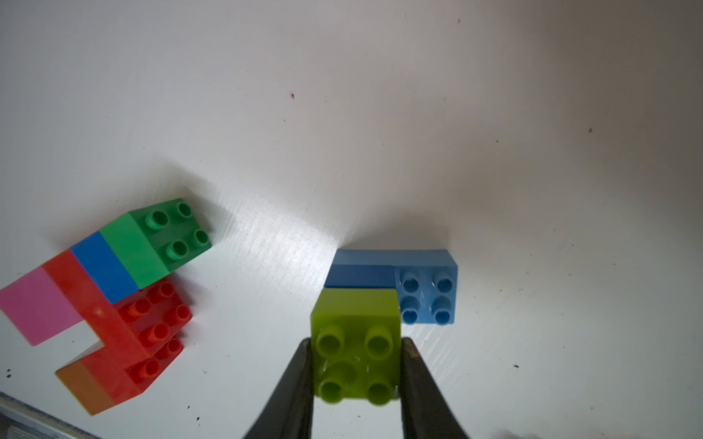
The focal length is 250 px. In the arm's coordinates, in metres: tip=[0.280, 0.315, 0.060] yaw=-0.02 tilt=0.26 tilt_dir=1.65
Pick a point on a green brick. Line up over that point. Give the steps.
Green brick: pixel (355, 319)
Spot straight below the gripper: (357, 356)
Offset right in the picture ~ 0.000 m
Offset up in the picture ~ 0.021 m
Picture right, in the arm's axes = (cos(yaw), sin(yaw)) = (cos(-0.02), sin(-0.02)) = (1.000, -0.020)
Picture up, in the arm's axes = (-sin(yaw), cos(yaw)) = (0.020, 1.000)
Move = offset right * picture right + offset up * picture up = 0.000 * (1.000, -0.020) + 0.021 * (0.020, 1.000) = (0.000, 0.021) m
Goal = tip + move = (0.280, 0.315) + (0.000, 0.021) = (0.280, 0.336) m
Length of the move = sqrt(0.000**2 + 0.021**2) = 0.021 m
Lined up before the move (within 0.02 m)? 0.021 >= 0.02, so no
